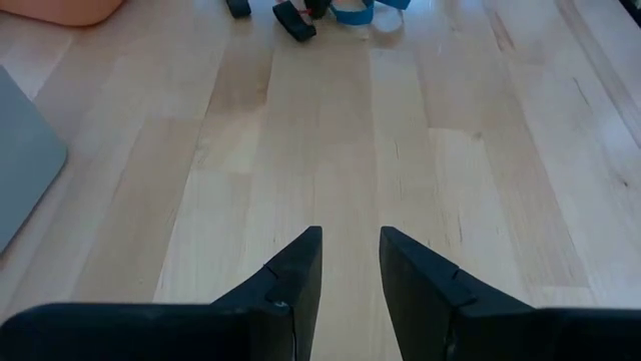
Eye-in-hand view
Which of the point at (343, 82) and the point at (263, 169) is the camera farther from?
point at (343, 82)
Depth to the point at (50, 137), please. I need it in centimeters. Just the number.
21.5
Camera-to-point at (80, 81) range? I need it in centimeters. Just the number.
27.3
